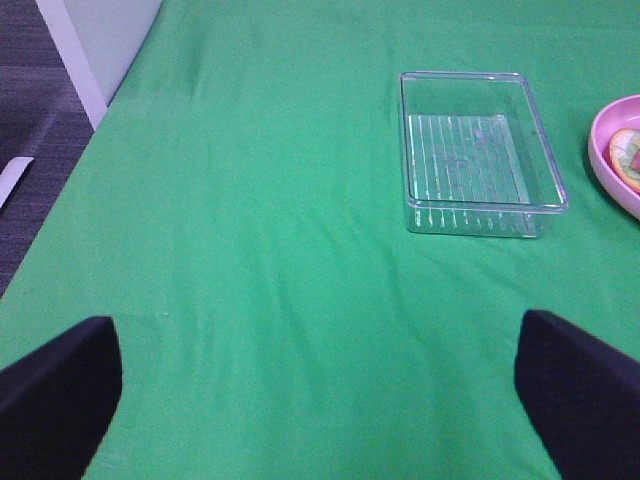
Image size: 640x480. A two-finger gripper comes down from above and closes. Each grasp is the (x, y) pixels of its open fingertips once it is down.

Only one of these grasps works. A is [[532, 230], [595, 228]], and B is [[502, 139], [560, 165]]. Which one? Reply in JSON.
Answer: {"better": "B", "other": "finger_hits_object"}

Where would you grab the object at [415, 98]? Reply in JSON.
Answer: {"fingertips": [[498, 142], [553, 140]]}

